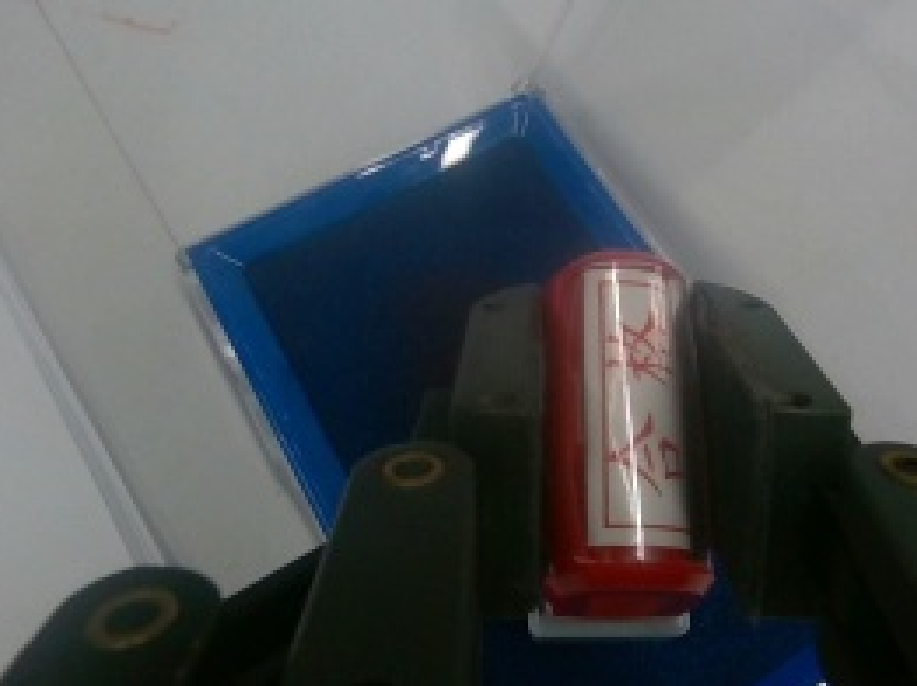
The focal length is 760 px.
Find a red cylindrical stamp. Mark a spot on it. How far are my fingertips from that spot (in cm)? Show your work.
Where the fingertips would meet: at (608, 351), depth ≈ 11.2 cm
Red cylindrical stamp: at (628, 565), depth ≈ 7.8 cm
Ahead = object depth − fingertip depth = 7.8 − 11.2 = -3.4 cm
Right of the fingertips ≈ -0.1 cm
Down from the fingertips ≈ 2.0 cm
Distance = √(ahead² + right² + down²) = √((-3.4)² + (-0.1)² + 2.0²) = 3.9 cm
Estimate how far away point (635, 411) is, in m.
0.086
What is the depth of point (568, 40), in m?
0.202
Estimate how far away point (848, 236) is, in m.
0.183
